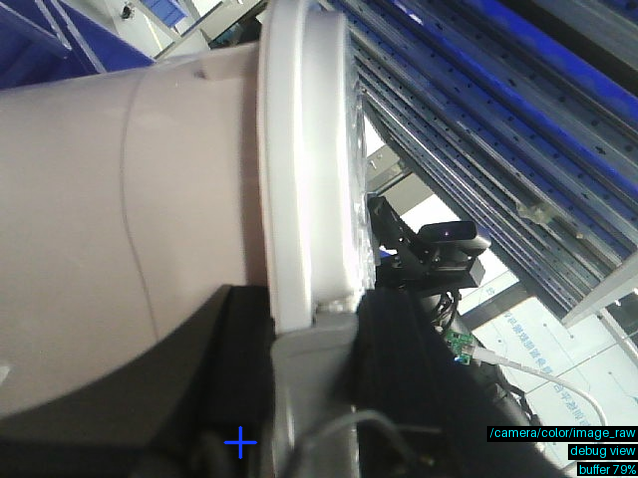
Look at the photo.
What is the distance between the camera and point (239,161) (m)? 0.110m
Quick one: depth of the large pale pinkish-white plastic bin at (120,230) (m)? 0.113m
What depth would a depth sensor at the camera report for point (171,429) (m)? 0.061m
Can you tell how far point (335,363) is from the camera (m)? 0.097m
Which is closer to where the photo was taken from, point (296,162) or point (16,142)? point (296,162)
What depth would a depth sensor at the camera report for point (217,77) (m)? 0.116m
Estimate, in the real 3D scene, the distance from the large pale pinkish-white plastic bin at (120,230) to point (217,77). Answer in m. 0.042m
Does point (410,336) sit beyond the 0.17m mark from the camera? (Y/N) N
